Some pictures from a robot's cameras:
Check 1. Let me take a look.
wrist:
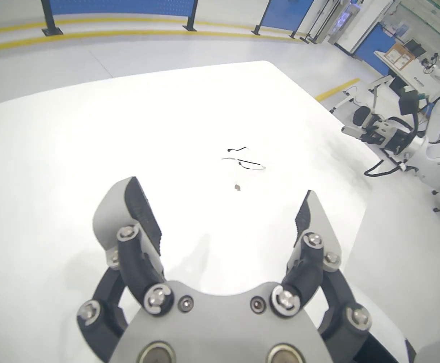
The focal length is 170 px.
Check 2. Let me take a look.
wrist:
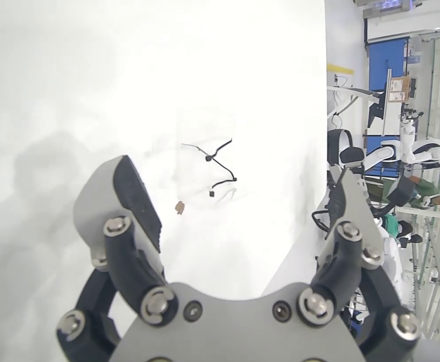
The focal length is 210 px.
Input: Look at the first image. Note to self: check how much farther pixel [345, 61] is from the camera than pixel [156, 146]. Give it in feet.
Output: Approximately 11.2ft.
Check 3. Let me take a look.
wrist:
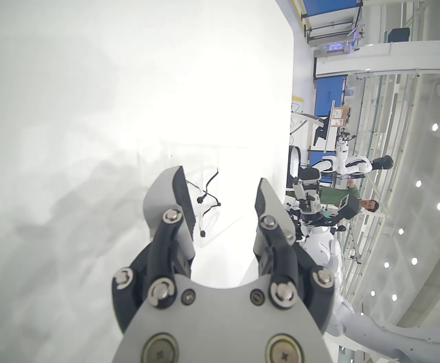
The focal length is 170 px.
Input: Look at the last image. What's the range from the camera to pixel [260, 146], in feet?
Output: 1.2ft or so.
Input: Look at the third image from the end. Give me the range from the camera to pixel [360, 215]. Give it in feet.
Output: That's 1.3ft.
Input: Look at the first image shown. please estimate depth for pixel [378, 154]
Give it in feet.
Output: Close to 6.5ft.
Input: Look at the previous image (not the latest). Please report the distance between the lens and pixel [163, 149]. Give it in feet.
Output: Around 0.6ft.
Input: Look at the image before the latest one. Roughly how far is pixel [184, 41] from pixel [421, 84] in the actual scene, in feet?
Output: They're about 20.5ft apart.
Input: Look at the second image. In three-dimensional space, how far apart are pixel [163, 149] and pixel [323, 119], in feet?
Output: That's roughly 1.8ft.
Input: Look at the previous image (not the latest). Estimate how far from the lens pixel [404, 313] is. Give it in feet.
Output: Depth: 0.2ft.
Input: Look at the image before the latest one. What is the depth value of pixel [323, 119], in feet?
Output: It's 1.9ft away.
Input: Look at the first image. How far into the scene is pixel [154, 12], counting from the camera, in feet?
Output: 5.6ft, roughly.
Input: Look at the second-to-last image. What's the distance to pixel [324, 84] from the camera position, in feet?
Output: That's 1.8ft.
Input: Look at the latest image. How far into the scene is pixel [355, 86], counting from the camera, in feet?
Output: Close to 14.3ft.
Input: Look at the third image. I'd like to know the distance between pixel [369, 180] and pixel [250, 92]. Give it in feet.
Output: Around 22.3ft.
